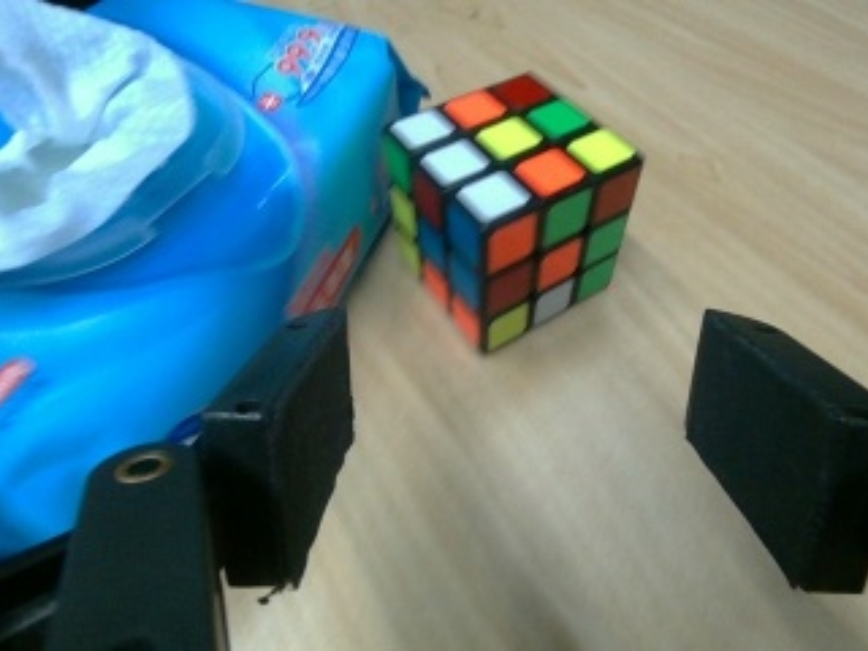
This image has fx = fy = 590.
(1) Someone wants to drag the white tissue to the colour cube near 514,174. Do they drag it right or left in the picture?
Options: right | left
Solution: right
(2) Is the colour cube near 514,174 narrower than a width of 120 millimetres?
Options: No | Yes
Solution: Yes
